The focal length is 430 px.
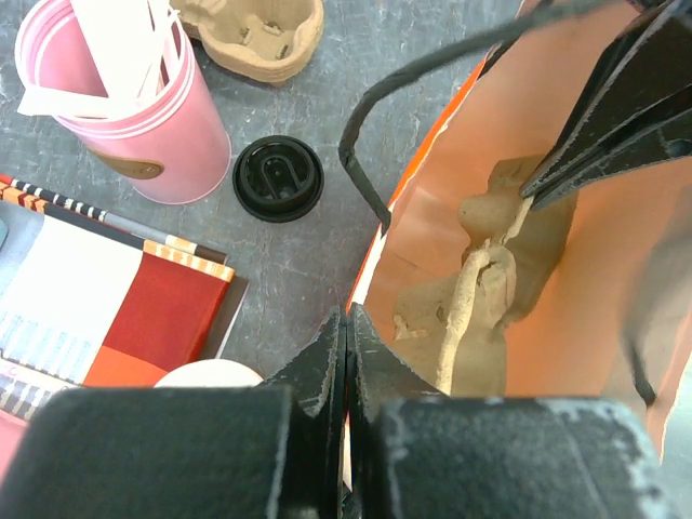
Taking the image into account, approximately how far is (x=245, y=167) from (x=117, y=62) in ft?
0.441

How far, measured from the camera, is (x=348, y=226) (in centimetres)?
42.0

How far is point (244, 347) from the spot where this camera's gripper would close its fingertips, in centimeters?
26.4

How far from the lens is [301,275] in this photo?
0.406m

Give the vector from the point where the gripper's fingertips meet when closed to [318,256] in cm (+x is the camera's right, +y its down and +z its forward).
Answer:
(-3.1, -2.3, 26.2)

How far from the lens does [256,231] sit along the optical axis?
1.348 feet

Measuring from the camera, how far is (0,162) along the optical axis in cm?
40.3

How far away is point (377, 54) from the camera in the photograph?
0.464 meters

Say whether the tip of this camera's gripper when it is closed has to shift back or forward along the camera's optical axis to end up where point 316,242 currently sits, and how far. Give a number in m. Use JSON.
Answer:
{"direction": "forward", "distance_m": 0.265}

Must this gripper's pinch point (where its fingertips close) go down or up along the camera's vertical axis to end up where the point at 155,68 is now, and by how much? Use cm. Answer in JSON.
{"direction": "up", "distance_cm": 15.4}

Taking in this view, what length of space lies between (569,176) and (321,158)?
0.939 feet

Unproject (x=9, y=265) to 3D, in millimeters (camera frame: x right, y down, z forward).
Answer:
(-312, 4, 381)

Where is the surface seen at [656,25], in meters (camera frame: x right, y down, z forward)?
(0.088, -0.068, 0.121)

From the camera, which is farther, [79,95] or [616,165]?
[79,95]

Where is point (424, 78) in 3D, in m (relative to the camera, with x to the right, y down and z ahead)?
(0.079, -0.200, 0.463)

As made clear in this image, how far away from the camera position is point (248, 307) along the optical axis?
39.6 cm

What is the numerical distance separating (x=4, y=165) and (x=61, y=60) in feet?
0.558

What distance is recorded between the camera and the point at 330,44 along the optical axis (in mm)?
461

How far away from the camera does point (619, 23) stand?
201mm

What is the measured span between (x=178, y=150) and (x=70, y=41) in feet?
0.335

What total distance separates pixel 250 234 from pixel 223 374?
0.560ft

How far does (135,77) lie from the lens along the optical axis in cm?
30.9

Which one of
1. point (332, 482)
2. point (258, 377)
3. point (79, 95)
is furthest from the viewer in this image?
point (258, 377)

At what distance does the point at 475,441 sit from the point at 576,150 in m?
0.177

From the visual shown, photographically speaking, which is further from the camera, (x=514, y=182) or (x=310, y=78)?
(x=310, y=78)

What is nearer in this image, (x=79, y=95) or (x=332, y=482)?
(x=332, y=482)

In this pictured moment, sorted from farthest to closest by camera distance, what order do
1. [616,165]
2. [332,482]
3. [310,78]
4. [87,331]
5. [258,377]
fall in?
[310,78]
[87,331]
[258,377]
[616,165]
[332,482]
